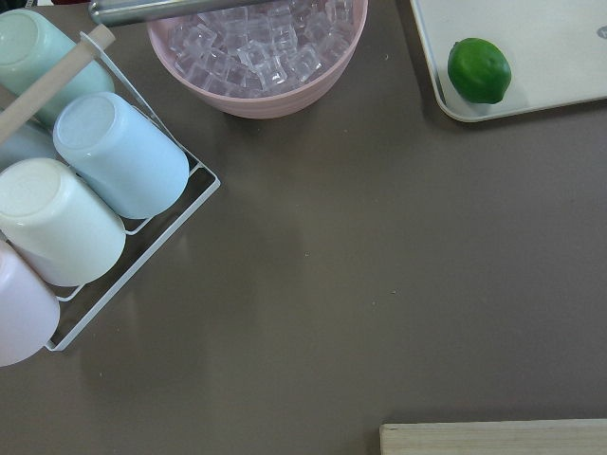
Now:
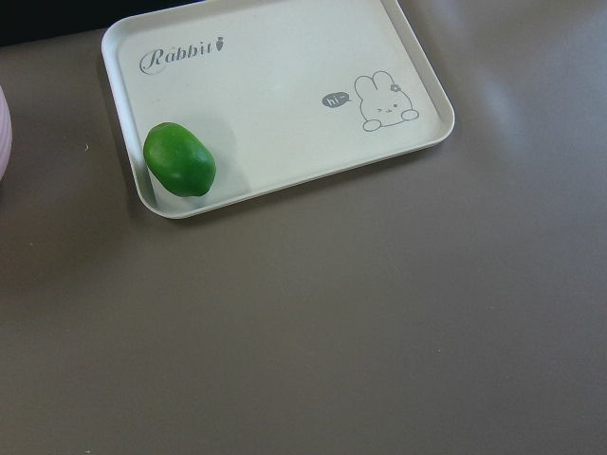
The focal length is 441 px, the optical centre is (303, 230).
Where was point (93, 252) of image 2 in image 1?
[394, 142]
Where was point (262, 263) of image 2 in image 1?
[537, 168]
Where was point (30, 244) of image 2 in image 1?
[345, 130]
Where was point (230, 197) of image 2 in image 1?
[511, 109]
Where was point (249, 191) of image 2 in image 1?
[528, 105]
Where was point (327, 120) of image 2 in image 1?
[602, 50]
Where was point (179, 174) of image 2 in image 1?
[483, 82]
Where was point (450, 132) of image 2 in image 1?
out of view
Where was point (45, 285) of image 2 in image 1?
[358, 163]
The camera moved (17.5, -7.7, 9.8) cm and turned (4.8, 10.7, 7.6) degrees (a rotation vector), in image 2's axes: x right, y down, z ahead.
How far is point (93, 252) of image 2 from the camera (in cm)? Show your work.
Same point in image 1: (394, 142)
Lens distortion: small
With the camera's turn undone = (394, 142) rotated by (-4.8, -10.7, -7.6) degrees = (300, 176)
Parallax in x = 300 - 93 = 207 px
Pixels from centre = 300 - 303 = -3 px
Depth = (focal length * move right - pixels from centre * move ahead) / parallax = (441 * 17.5 - (-3) * 9.8) / 207 = (7717.5 - (-29.4)) / 207 = 7746.9 / 207 = 37.4 cm
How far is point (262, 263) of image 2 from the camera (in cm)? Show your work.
Same point in image 1: (537, 168)
Lens distortion: small
With the camera's turn undone = (537, 168) rotated by (-4.8, -10.7, -7.6) degrees = (432, 186)
Parallax in x = 432 - 262 = 170 px
Pixels from centre = 432 - 303 = 129 px
Depth = (focal length * move right - pixels from centre * move ahead) / parallax = (441 * 17.5 - 129 * 9.8) / 170 = (7717.5 - 1264.2) / 170 = 6453.3 / 170 = 38.0 cm
